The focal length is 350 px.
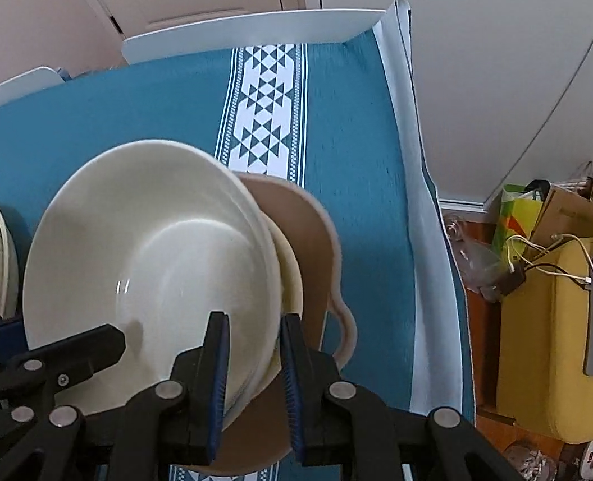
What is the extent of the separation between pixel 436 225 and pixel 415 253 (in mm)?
30

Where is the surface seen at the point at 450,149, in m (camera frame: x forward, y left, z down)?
(0.657, -0.326, -0.185)

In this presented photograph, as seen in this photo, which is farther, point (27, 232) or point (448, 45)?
point (448, 45)

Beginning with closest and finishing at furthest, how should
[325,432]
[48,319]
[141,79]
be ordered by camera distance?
[325,432] < [48,319] < [141,79]

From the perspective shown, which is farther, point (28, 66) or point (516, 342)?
point (28, 66)

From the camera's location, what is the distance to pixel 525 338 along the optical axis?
55.1 cm

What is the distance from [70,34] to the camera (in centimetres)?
94.5

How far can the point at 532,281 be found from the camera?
0.547 m

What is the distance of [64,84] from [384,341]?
0.409 m

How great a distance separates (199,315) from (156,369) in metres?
0.032

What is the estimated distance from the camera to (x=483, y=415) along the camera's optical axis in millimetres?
680

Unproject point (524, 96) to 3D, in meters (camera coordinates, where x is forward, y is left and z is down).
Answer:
(0.463, -0.404, -0.240)

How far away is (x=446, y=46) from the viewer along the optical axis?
42.7 cm

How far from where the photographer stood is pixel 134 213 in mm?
128

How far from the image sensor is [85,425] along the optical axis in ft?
0.191

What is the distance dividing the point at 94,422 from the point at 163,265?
0.278 feet

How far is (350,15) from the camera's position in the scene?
0.756 ft

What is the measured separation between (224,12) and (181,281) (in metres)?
1.314

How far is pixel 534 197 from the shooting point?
25.33 inches

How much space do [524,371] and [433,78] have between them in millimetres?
564

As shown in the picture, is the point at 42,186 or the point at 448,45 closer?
the point at 42,186

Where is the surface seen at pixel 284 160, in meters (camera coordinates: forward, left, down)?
(0.224, 0.007, -0.053)

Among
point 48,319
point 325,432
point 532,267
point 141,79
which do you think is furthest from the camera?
point 532,267
